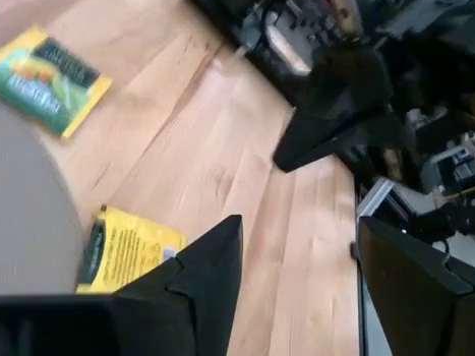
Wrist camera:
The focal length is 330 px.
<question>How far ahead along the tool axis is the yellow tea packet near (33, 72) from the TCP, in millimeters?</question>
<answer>Around 150 mm to go.</answer>
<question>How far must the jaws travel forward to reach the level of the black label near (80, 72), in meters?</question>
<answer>Something like 0.182 m.</answer>
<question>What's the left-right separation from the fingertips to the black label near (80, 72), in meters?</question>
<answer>0.167 m to the left, roughly.</answer>
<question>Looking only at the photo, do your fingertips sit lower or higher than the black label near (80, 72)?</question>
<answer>In the photo, the fingertips appear lower than the black label near (80, 72).</answer>
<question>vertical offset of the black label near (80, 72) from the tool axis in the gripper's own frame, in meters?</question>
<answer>The gripper's vertical error to the black label near (80, 72), expressed in its own frame, is 0.044 m up.</answer>
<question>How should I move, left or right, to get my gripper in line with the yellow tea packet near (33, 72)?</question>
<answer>From what I can see, left.</answer>
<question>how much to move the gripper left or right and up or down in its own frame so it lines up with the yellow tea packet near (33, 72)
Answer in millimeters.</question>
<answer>The gripper should go 184 mm to the left and 45 mm up.</answer>
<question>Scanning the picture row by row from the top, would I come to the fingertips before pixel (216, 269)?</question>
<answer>Yes.</answer>
